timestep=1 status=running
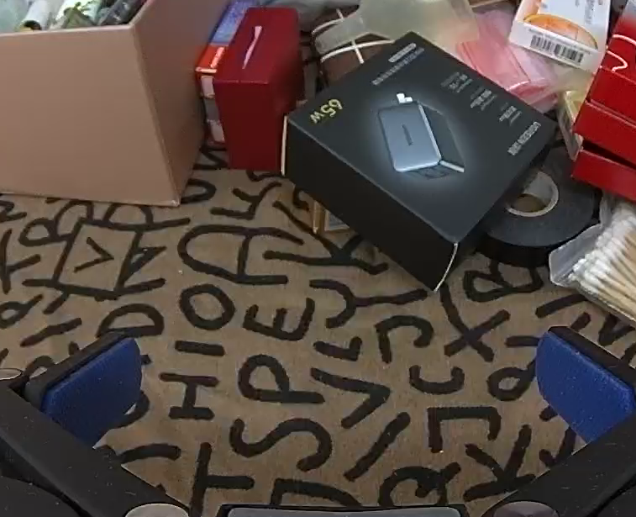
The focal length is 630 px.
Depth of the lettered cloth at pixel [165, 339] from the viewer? 0.303 metres
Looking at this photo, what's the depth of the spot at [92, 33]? 0.272 metres
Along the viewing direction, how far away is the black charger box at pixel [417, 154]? 0.285 metres
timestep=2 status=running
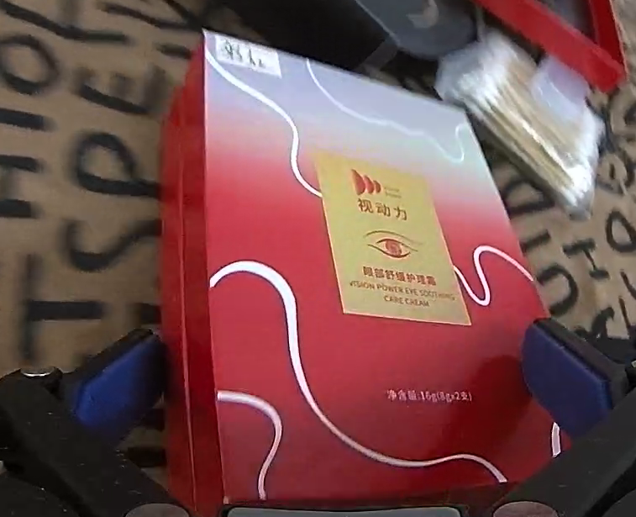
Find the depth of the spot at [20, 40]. 0.204 metres
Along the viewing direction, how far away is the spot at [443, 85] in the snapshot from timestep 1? 0.311 metres
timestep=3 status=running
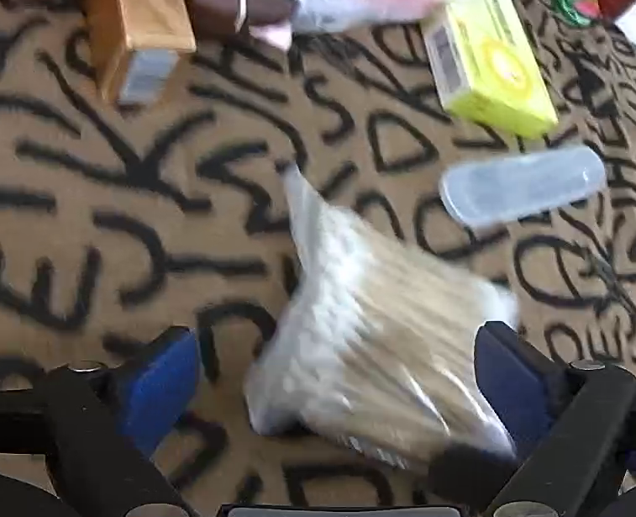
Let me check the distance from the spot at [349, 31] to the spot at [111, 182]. 0.147 metres
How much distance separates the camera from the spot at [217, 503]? 0.159 metres
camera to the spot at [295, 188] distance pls 0.217 metres
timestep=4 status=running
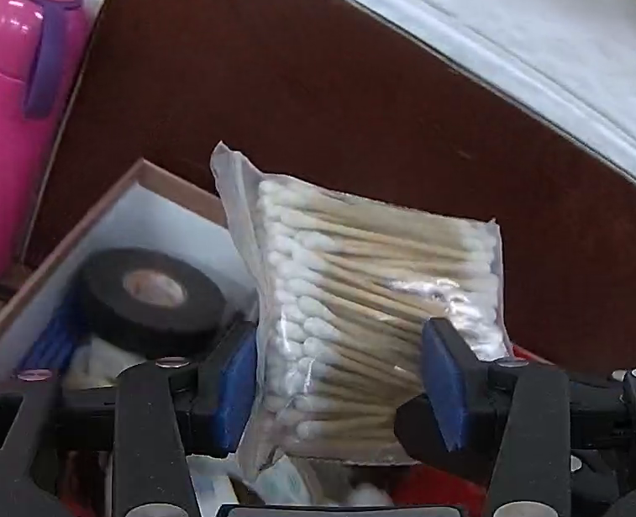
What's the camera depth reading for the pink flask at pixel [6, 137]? 0.307 metres
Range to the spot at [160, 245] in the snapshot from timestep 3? 0.184 metres
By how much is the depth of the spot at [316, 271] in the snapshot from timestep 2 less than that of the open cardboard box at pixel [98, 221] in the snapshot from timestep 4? 0.164 metres
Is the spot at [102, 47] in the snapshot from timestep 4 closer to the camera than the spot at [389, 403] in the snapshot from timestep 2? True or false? false
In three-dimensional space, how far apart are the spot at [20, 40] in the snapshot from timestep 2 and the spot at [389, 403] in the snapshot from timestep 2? 0.181 metres
